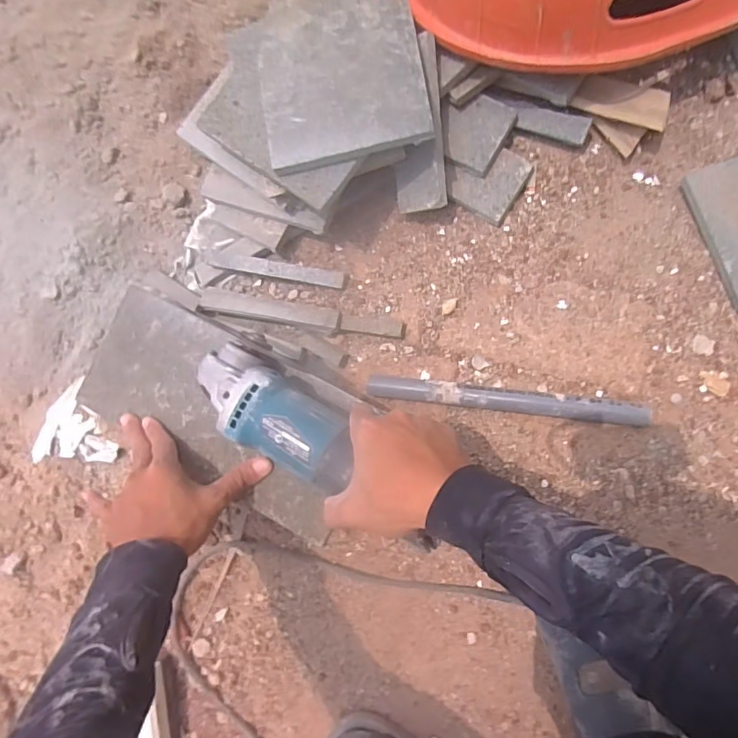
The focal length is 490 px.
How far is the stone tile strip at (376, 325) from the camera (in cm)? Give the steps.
Edges: (340, 321), (405, 329)
True span ≈ 6.9 cm
Span in the image = √((405 − 340)² + (329 − 321)²) = 65 px
Distance = focal length × true span / span in the image = 490 × 6.9 / 65 = 52.0 cm
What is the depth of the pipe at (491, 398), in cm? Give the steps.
Edges: (366, 386), (652, 416)
True span ≈ 28.1 cm
Span in the image = √((652 − 366)² + (416 − 386)²) = 288 px
Distance = focal length × true span / span in the image = 490 × 28.1 / 288 = 47.8 cm
